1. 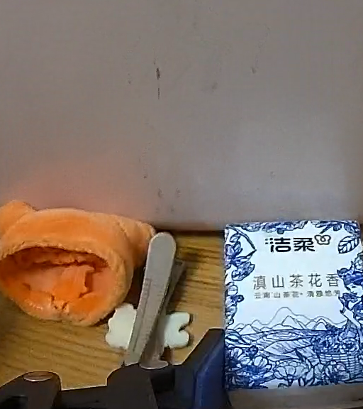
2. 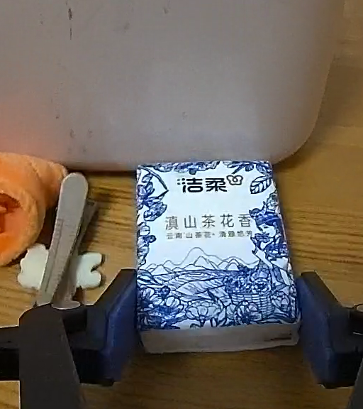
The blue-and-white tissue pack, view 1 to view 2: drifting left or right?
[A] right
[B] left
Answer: B
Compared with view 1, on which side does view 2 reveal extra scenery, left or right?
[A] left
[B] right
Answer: B
